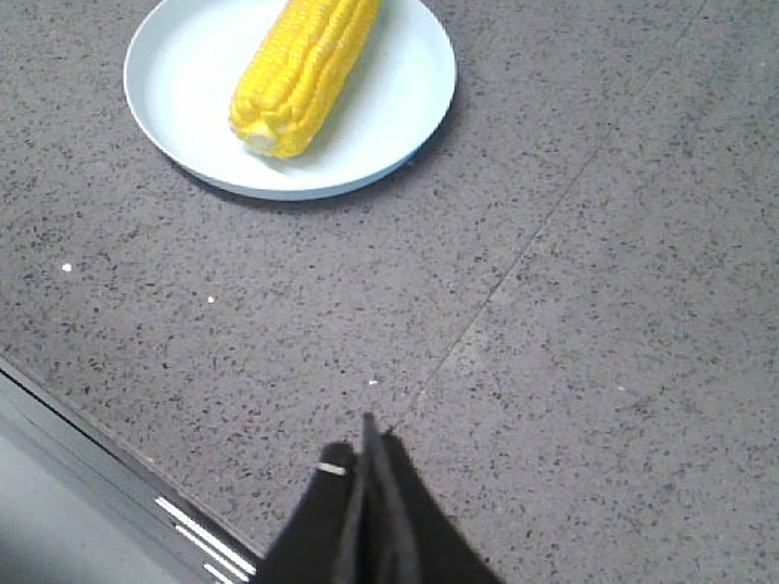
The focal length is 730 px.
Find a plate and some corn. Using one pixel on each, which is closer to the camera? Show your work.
Plate: at (194, 45), depth ≈ 43.7 cm
Corn: at (289, 88), depth ≈ 36.1 cm
Depths: 36.1 < 43.7
Answer: corn
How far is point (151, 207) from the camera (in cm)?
38.1
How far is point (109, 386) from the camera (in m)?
0.330
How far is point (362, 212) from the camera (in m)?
0.382
